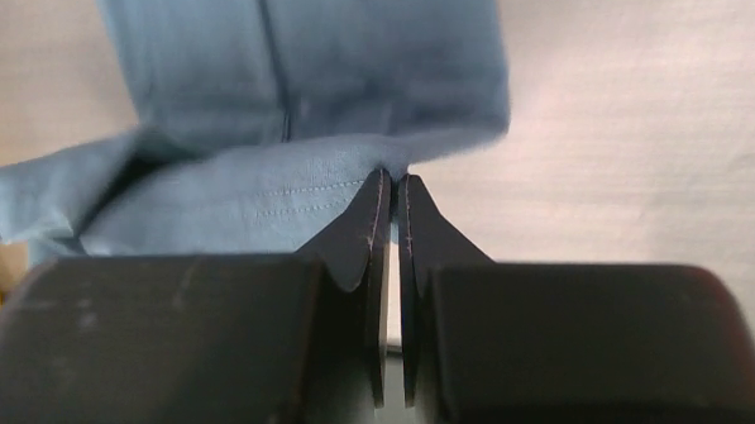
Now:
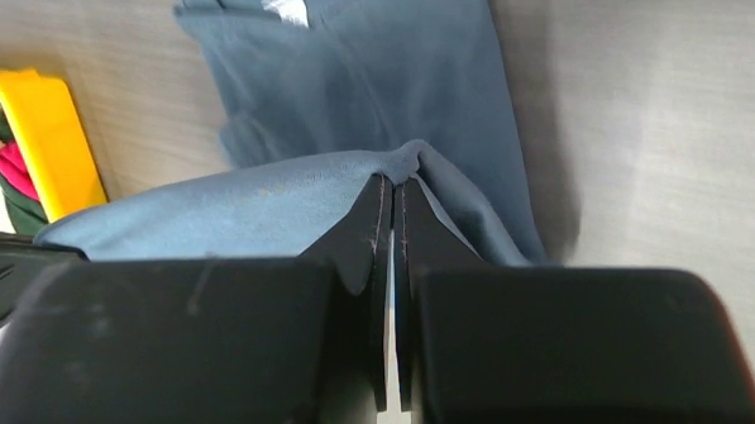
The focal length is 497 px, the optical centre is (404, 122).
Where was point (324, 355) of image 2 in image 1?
on the gripper
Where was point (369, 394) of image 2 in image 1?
on the gripper
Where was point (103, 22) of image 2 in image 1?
out of view
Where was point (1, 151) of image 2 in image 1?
out of view
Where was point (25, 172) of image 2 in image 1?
out of view
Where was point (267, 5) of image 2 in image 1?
out of view
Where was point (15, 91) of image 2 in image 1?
out of view
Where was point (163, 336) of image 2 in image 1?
on the gripper
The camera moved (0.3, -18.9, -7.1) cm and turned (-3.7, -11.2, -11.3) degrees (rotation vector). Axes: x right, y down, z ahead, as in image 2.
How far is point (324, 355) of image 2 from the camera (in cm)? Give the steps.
In image 1: it moves with the camera, so can't triangulate
Depth by eye ≈ 3.9 cm
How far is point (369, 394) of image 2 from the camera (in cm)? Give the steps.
In image 1: it moves with the camera, so can't triangulate
Depth by eye ≈ 7.5 cm
